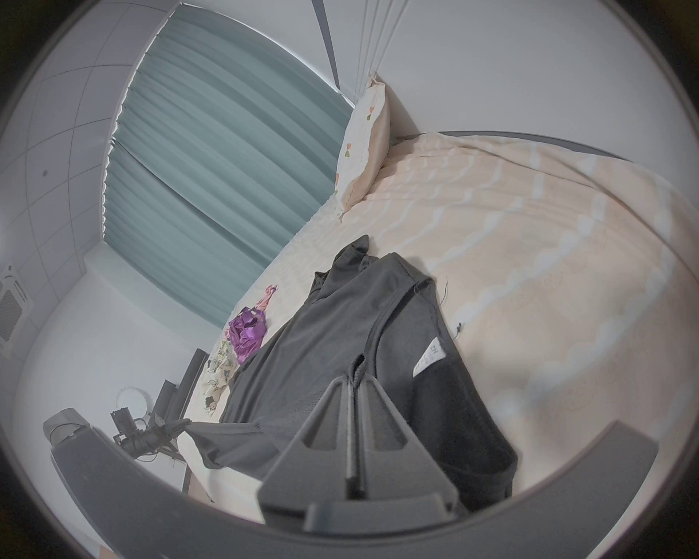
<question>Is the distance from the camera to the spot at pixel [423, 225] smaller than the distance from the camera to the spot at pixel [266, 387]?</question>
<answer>yes</answer>
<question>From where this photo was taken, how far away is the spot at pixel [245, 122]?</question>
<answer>About 1.076 meters.</answer>
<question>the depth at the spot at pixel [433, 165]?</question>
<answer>It's 0.343 meters away.</answer>
